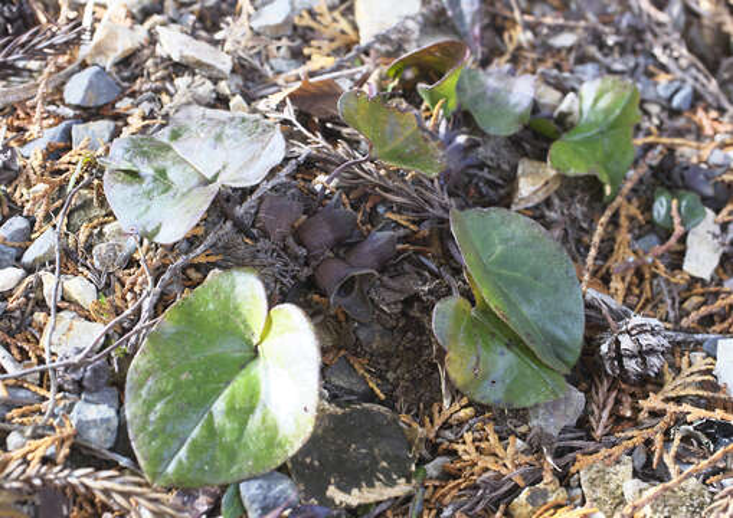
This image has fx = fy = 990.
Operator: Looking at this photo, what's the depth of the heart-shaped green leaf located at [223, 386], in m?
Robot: 0.288m.
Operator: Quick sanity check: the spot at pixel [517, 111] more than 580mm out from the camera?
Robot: No.
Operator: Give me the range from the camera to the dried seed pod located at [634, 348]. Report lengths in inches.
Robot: 12.6in.
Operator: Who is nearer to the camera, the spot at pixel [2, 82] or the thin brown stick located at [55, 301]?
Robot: The thin brown stick located at [55, 301].
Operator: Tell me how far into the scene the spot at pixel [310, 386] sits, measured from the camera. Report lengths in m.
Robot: 0.279m.
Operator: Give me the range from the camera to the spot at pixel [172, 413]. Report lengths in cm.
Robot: 28.2cm.
